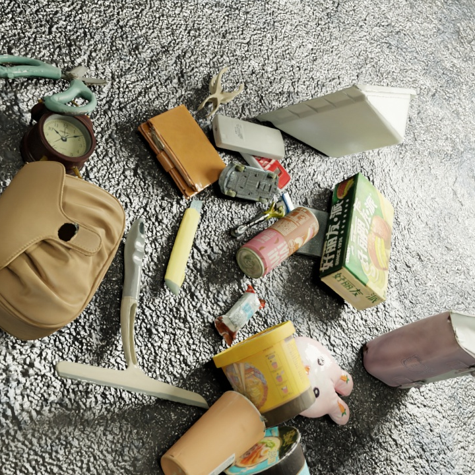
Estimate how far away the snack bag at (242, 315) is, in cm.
89.7
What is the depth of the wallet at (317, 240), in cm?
107.5
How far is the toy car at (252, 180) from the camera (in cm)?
98.4
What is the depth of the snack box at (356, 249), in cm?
109.7
